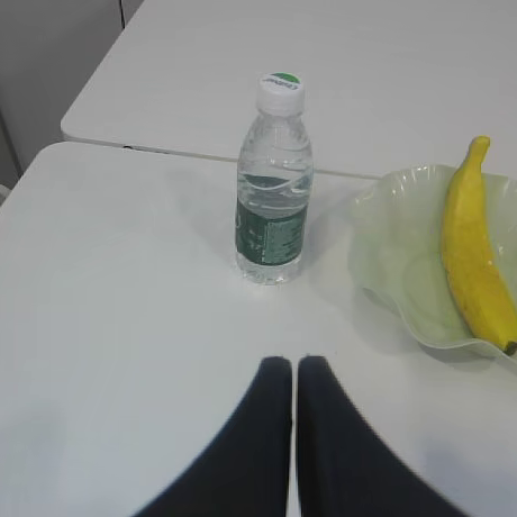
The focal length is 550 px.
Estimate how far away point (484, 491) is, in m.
0.364
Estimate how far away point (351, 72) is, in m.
0.758
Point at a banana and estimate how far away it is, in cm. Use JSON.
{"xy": [479, 291], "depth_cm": 43.6}
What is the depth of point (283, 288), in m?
0.472
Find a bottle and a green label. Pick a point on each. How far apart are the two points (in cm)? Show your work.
Bottle: pixel (277, 156), depth ≈ 38.8 cm
Green label: pixel (269, 242), depth ≈ 42.8 cm
Difference in the image plane ≈ 6.0 cm
Depth difference = 42.8 - 38.8 = 4.0 cm
Total distance = √(difference in the image plane² + depth difference²) = √(6.0² + 4.0²) = 7.2 cm
